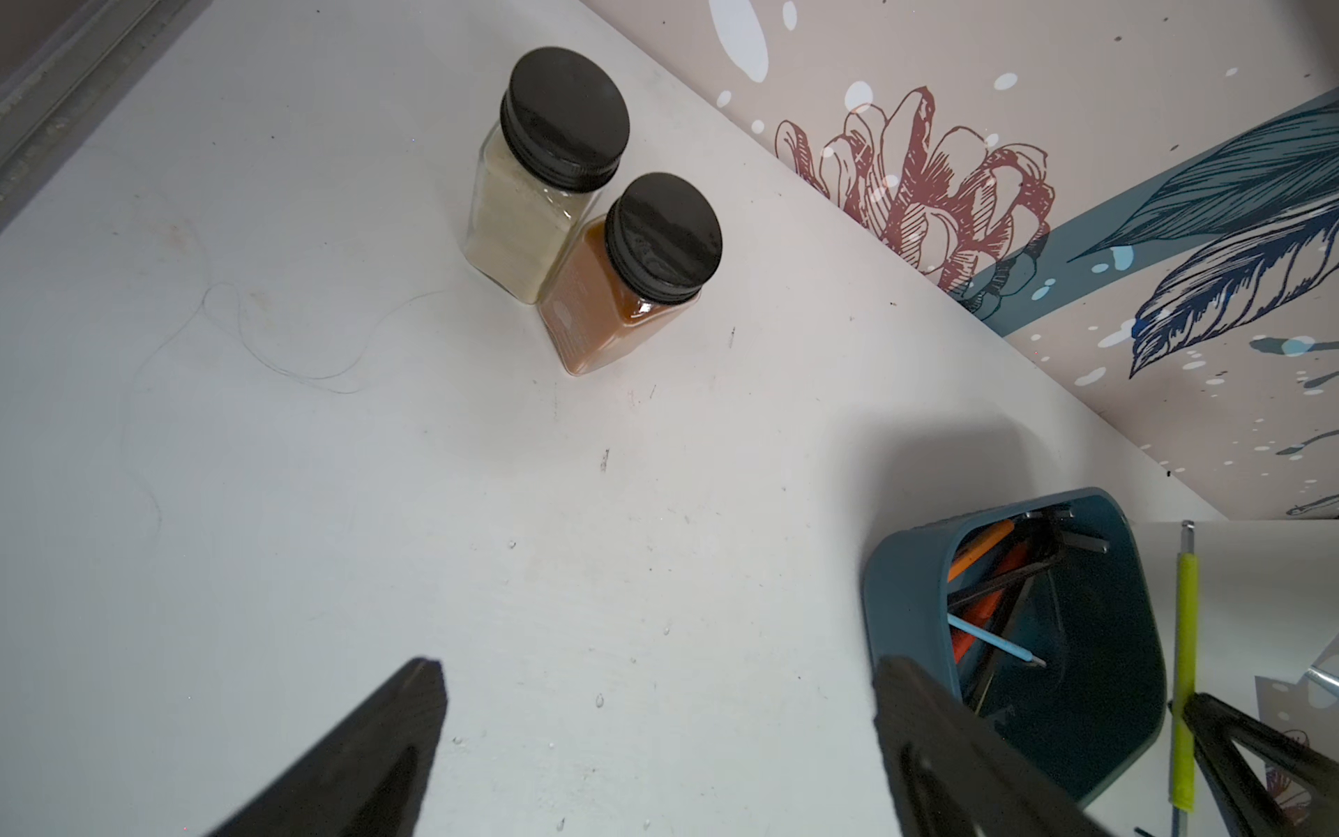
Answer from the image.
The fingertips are 147 mm off the tabletop.
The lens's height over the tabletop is 240 mm.
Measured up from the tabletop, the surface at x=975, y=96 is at 102 mm.
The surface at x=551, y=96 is 104 mm above the tabletop.
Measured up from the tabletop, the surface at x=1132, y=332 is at 66 mm.
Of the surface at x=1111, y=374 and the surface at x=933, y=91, the surface at x=933, y=91 is higher.
